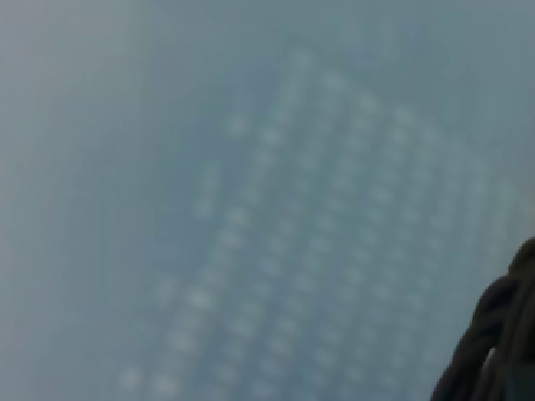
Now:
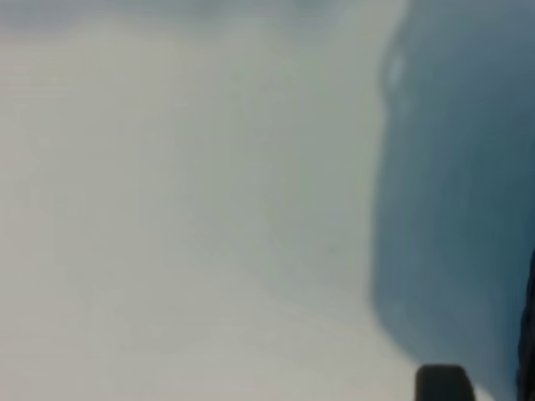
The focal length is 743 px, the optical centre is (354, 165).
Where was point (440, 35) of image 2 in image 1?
out of view
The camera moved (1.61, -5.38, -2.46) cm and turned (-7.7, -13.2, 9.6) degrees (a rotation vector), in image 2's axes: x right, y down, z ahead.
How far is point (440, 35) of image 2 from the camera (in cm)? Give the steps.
Match in image 1: out of view, so can't triangulate
Depth by eye ≈ 27.9 cm
